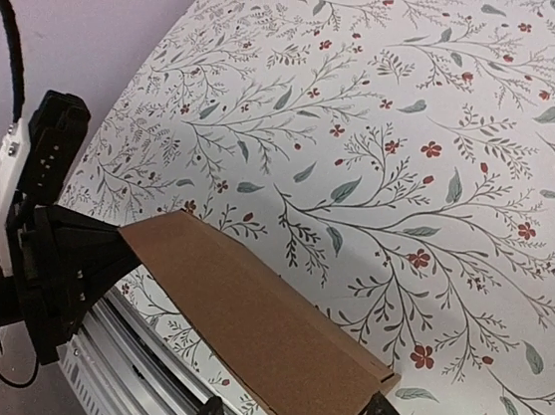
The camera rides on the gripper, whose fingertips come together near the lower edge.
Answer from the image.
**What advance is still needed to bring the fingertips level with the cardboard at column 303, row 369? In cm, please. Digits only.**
4.8

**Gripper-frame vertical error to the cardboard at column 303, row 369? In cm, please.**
3.3 down

